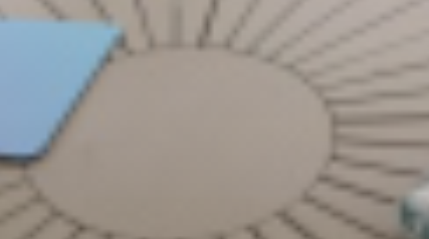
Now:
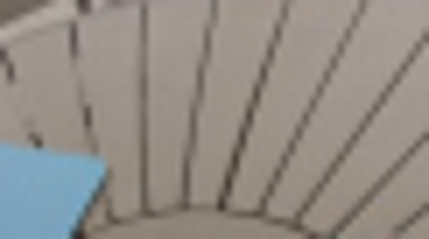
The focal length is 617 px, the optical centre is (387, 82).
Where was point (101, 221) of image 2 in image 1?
[121, 54]
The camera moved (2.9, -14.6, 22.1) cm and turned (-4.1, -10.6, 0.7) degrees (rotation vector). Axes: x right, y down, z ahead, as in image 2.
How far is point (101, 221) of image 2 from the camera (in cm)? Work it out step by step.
Match in image 1: (121, 54)
Lens distortion: too large to triangulate
Depth by eye ≈ 33.5 cm
